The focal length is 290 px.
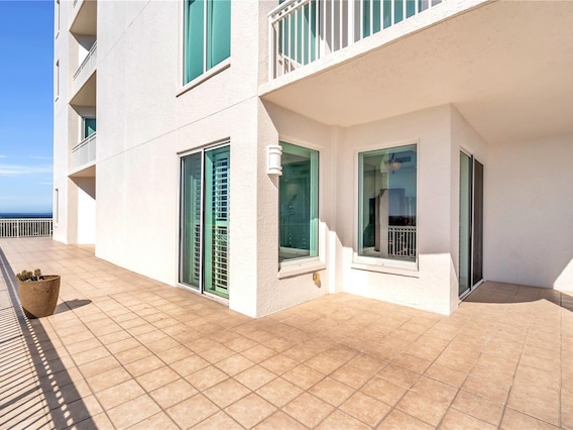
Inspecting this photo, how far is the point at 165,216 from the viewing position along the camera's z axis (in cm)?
605

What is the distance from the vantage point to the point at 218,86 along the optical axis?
4778mm

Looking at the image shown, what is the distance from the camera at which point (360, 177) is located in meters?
5.41

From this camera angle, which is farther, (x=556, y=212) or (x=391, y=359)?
(x=556, y=212)

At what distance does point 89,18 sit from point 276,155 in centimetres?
1314

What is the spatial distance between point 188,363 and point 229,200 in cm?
249

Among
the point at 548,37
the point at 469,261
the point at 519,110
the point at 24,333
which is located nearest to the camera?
the point at 548,37

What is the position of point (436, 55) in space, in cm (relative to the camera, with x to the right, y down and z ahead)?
(158, -168, 305)

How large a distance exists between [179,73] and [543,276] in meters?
8.46

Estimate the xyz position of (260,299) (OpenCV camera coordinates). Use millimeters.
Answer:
(-367, 1202, 4137)

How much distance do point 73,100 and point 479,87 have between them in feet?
49.8

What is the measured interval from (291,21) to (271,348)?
4.92 m

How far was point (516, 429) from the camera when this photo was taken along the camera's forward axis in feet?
6.50

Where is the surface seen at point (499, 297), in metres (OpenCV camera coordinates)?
(3.88, 1.49, 5.27)

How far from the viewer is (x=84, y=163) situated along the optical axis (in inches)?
464

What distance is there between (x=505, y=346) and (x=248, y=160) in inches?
153

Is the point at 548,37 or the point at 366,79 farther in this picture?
the point at 366,79

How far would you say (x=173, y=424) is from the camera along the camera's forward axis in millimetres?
1990

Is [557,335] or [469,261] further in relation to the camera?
[469,261]

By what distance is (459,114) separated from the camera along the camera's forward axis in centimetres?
466

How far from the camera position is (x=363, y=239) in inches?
211

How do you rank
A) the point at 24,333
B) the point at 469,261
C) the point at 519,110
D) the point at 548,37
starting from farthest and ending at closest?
the point at 469,261, the point at 519,110, the point at 24,333, the point at 548,37

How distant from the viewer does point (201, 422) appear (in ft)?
6.60
